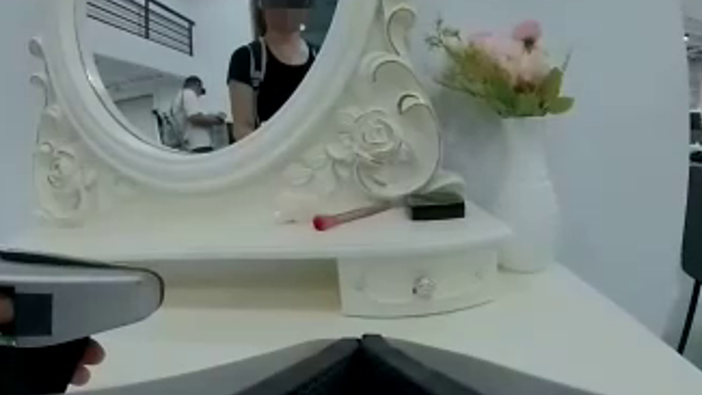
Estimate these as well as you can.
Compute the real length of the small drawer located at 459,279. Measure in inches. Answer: 7 inches
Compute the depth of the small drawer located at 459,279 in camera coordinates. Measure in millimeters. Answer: 320 millimeters
